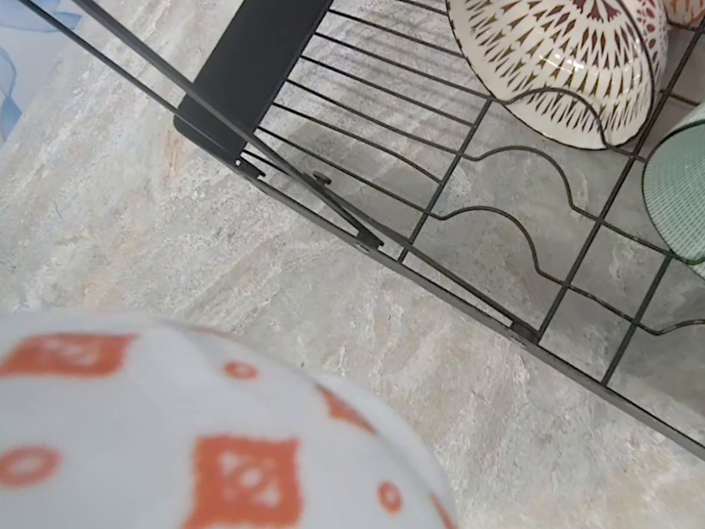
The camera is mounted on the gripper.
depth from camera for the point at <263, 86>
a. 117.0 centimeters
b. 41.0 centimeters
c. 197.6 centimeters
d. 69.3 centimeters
b

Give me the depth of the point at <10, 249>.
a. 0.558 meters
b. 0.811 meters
a

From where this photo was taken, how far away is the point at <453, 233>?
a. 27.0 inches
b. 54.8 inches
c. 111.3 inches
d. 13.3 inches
d

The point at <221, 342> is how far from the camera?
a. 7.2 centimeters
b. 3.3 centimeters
a

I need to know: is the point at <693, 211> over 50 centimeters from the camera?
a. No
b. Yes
a

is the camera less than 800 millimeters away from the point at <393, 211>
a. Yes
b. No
a

